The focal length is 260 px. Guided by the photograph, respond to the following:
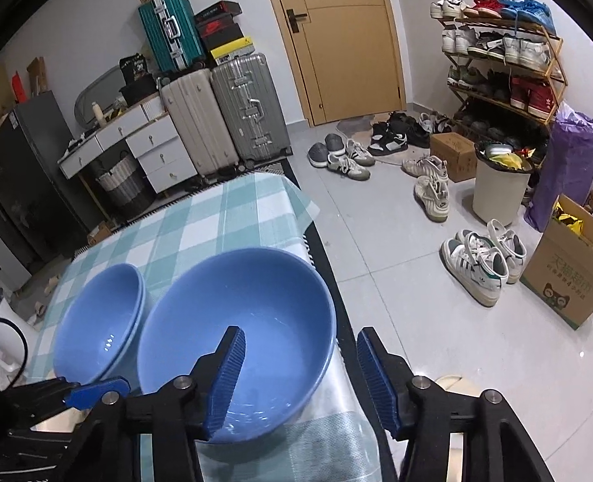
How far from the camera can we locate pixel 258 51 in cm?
171.0

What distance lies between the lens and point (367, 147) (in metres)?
1.584

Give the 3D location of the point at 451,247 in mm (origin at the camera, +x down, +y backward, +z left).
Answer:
(12, -834, -575)

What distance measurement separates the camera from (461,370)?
56.8cm

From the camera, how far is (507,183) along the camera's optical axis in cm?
74.8

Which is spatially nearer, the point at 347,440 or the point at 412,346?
the point at 347,440

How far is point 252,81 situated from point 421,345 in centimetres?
170.0

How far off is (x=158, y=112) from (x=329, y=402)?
6.275 ft

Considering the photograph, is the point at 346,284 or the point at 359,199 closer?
the point at 346,284

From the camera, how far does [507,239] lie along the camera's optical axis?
26.18 inches

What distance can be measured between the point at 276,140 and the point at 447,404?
1.867m

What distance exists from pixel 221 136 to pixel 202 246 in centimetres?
147.1

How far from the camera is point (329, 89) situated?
204.0cm

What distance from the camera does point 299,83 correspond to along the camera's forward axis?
1.970 meters

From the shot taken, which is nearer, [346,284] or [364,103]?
[346,284]

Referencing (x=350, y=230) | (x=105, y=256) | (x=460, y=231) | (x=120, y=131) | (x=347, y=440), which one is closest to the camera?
(x=347, y=440)

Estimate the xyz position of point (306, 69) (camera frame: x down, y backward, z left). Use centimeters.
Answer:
(-150.8, -188.7, -7.8)

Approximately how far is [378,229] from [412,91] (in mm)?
1991

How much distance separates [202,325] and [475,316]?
827 mm

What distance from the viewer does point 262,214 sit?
466 millimetres

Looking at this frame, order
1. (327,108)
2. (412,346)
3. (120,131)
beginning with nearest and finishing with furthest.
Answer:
(412,346) < (120,131) < (327,108)

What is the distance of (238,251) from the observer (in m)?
0.263

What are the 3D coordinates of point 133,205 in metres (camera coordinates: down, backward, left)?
(-0.331, -1.818, 1.350)
